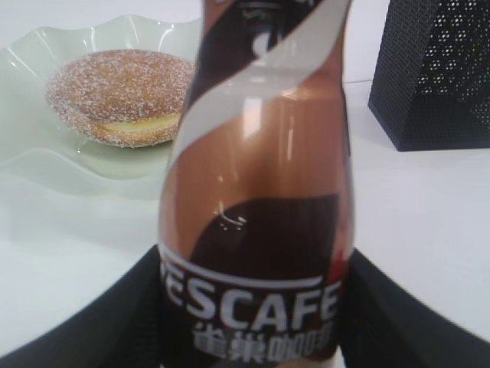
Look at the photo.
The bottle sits 0.047 m from the gripper's fingertips.
